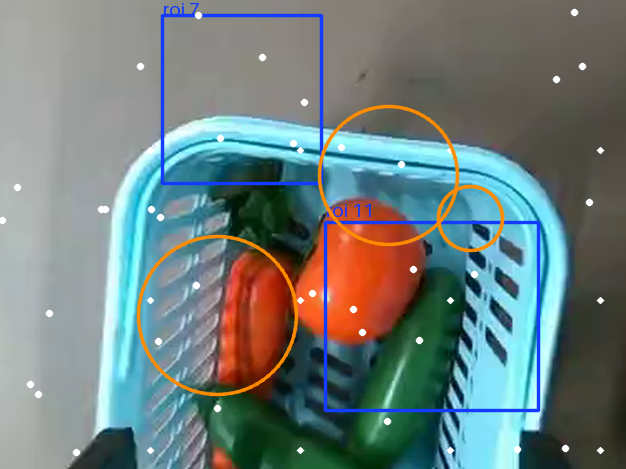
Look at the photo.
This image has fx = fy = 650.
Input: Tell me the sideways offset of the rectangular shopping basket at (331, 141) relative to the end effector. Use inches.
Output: Left 0.3 in.
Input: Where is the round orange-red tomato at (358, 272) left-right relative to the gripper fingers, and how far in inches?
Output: Right 0.1 in.
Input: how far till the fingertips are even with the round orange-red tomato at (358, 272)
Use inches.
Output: 8.0 in.
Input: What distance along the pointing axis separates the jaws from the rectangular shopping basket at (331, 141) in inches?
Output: 5.0 in.
